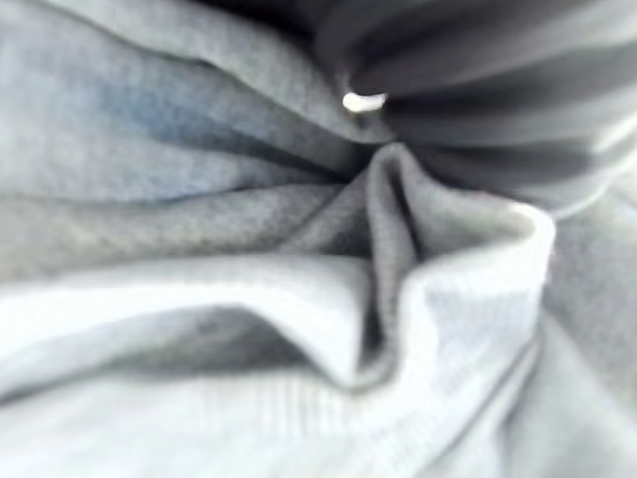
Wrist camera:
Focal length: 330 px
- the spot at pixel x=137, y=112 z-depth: 0.071 m
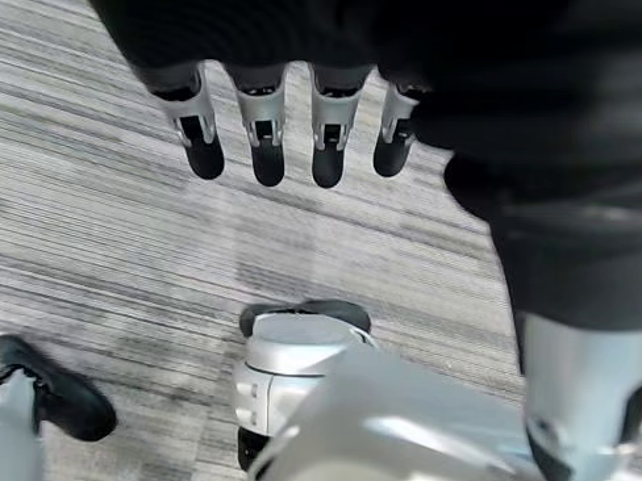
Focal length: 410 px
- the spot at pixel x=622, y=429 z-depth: 0.073 m
